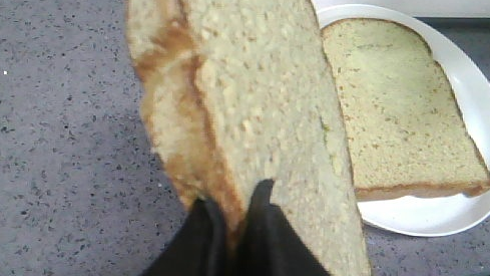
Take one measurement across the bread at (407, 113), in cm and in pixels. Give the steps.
True span ≈ 13.3 cm
Endpoints: (387, 22), (426, 196)
Span in pixels = √((426 − 387)² + (196 − 22)²) = 178 px
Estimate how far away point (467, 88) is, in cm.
38.2
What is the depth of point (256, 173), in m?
0.126
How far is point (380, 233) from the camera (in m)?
0.316
